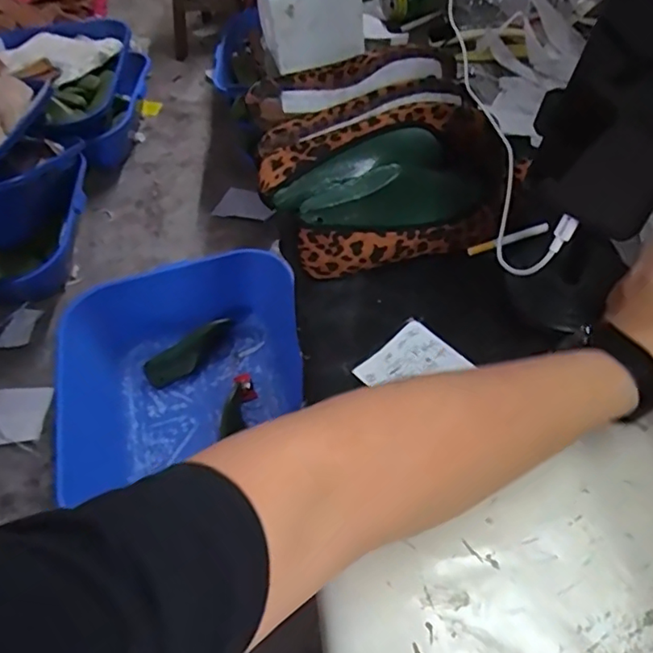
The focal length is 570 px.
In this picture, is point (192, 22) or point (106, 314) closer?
point (106, 314)

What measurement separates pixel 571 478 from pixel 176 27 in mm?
2367

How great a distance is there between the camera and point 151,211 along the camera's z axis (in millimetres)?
1708

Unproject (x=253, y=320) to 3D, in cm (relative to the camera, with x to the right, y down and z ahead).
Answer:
(-17.4, -1.4, 134.6)

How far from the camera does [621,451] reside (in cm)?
40.6

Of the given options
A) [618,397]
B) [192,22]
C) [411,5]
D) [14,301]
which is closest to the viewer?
[618,397]

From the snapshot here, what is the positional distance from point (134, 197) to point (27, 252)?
0.394 meters

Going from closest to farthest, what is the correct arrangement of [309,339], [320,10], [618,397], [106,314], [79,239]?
[618,397] < [309,339] < [320,10] < [106,314] < [79,239]

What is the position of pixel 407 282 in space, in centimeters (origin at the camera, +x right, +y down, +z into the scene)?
(7.5, -4.1, 52.6)

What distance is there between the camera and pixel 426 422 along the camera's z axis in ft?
0.969

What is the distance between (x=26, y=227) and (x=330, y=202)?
46.78 inches

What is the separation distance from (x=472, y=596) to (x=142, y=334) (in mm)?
1114

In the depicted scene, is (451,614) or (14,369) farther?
(14,369)

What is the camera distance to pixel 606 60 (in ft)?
1.089

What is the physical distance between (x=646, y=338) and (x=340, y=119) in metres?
0.359

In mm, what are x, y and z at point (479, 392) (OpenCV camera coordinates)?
(85, 37, 315)

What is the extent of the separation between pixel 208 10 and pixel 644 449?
2415mm

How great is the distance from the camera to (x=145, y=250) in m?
1.579

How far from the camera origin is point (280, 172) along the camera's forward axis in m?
0.552

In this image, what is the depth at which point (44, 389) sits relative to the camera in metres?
1.329

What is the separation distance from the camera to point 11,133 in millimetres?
1277

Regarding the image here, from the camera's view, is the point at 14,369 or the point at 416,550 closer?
the point at 416,550

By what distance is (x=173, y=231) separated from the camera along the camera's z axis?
1.643 meters
